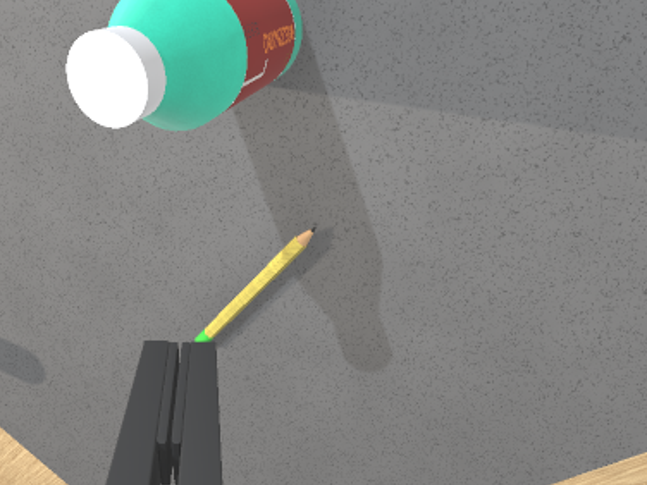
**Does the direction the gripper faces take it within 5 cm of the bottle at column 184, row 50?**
yes

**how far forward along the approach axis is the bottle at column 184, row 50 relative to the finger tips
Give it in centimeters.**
12.2 cm

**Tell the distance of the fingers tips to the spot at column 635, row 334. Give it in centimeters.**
31.0 cm

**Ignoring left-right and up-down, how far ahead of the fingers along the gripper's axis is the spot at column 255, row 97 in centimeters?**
24.0 cm

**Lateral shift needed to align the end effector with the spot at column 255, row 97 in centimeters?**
right 2.3 cm

